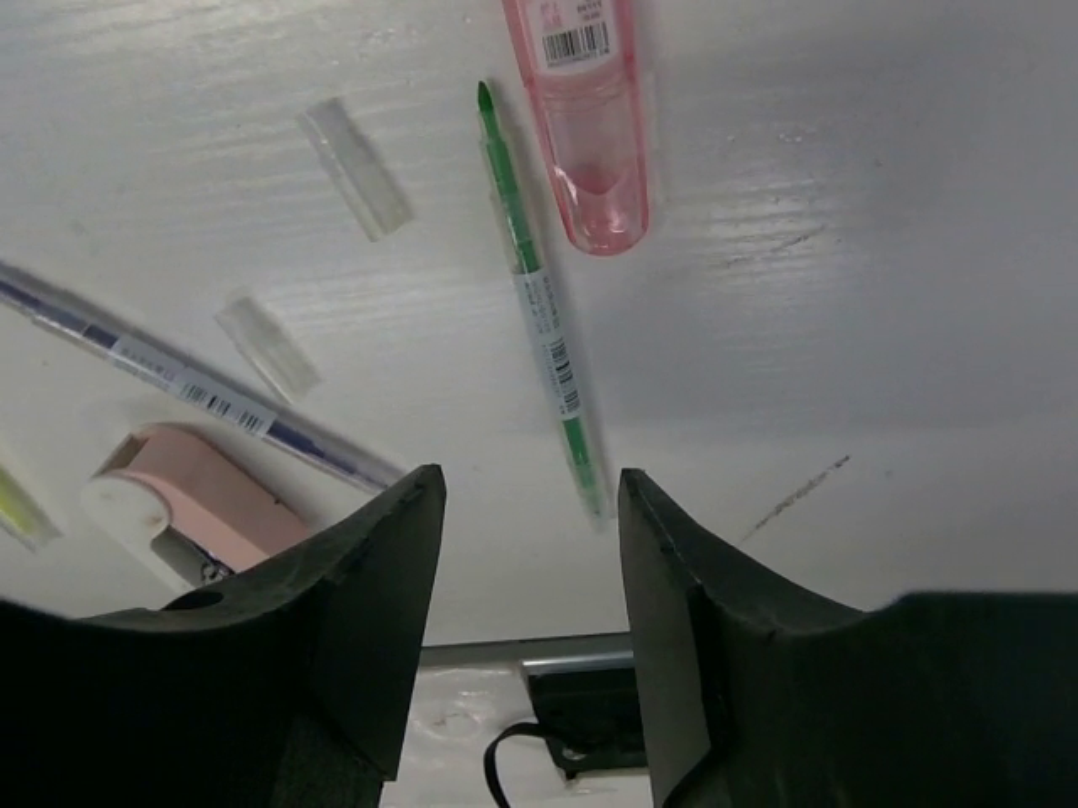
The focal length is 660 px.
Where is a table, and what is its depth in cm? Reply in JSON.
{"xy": [876, 303], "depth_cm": 18.1}
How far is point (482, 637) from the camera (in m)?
0.28
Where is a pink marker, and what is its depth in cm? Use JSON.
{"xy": [590, 120], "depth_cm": 15.4}
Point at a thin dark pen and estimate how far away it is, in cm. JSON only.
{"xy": [186, 384], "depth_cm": 19.8}
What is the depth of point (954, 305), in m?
0.18
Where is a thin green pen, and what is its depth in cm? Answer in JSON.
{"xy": [539, 312], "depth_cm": 18.5}
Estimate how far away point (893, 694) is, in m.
0.03
